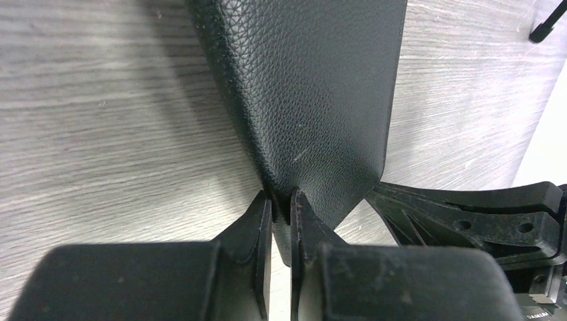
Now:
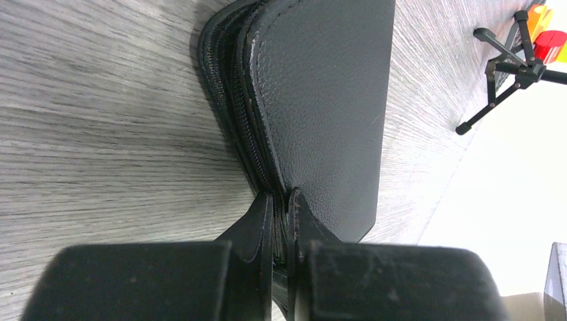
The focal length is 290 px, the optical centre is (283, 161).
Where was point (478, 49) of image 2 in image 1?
out of view
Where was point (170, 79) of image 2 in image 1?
[14, 128]
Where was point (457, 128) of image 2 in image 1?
[530, 35]
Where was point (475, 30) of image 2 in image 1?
out of view
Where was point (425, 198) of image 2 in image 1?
[501, 133]
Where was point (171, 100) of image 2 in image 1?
[29, 146]
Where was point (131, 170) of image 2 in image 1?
[23, 217]
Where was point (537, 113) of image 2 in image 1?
out of view
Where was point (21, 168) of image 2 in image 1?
out of view
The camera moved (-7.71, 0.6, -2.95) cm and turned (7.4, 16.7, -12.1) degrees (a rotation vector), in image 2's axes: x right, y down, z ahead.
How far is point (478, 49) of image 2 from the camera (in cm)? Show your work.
In image 1: out of view, so can't triangulate
Depth by eye ≈ 37.3 cm
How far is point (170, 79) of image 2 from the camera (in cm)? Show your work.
In image 1: (14, 128)
Lens distortion: small
With the camera's turn undone = (14, 128) rotated by (-7.4, -16.7, 12.1) degrees = (-180, 71)
Parallax in x = -180 − 170 = -350 px
Pixels from centre = -180 − 283 = -463 px
Depth = (focal length × move right − pixels from centre × move ahead) / parallax = (290 × (-7.71) − (-463) × (-2.95)) / (-350) = (-2235.9 − 1365.85) / (-350) = -3601.75 / (-350) = 10.3 cm
